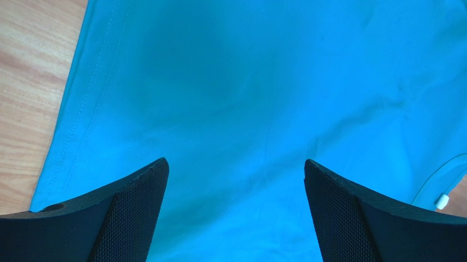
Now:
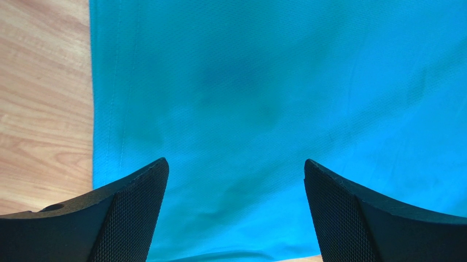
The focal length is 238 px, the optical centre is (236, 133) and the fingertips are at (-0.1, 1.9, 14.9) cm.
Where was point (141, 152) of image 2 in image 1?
[86, 177]
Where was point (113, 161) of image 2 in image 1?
[59, 182]
